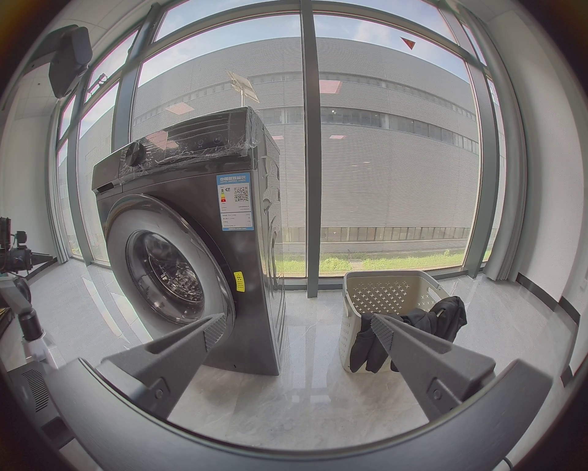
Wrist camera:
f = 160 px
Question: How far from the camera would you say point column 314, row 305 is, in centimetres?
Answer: 90 cm from the camera.

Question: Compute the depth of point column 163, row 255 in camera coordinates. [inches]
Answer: Around 17 in.

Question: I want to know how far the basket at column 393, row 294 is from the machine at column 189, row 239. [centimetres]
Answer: Roughly 76 cm.

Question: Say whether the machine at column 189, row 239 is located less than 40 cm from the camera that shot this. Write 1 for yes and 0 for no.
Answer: 1

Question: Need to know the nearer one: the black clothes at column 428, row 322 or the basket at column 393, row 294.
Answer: The black clothes, by the look of it.

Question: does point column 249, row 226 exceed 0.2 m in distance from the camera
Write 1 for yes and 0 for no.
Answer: 1

